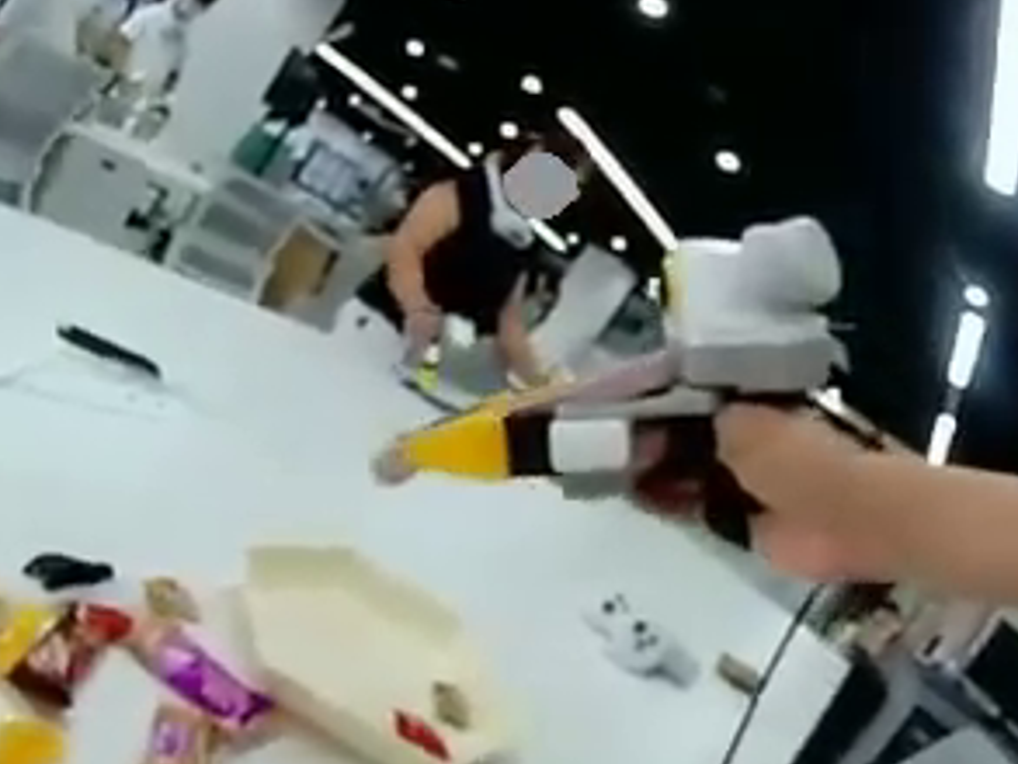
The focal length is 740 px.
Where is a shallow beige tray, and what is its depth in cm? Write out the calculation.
Pixel: (352, 644)
Edge pixels: (243, 584), (508, 743)
Apparent size = sqrt((508 - 243)^2 + (743 - 584)^2) = 309 px
Real size ≈ 20.5 cm
Depth = focal length * real size / apparent size = 740 * 20.5 / 309 = 49.1 cm
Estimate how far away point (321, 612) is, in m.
0.487
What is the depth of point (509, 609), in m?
0.732
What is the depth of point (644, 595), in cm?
110.8
